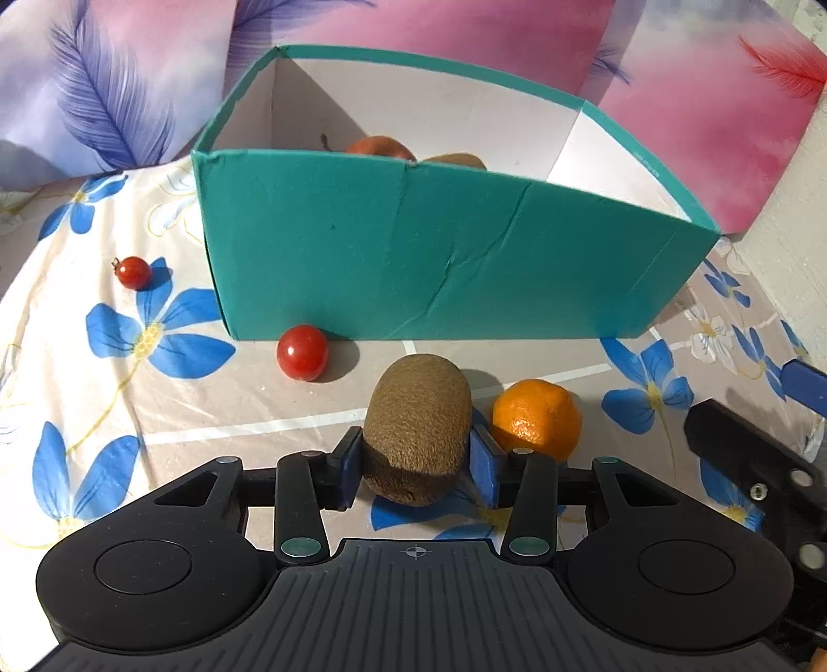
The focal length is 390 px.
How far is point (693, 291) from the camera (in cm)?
33.2
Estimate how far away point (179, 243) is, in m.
0.223
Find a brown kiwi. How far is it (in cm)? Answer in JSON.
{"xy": [417, 423], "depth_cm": 13.2}
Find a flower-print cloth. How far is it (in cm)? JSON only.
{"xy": [124, 388], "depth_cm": 15.9}
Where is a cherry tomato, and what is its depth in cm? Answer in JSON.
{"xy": [303, 346], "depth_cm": 17.4}
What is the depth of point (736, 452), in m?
0.079
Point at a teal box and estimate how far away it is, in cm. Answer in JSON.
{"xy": [575, 237], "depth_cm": 16.3}
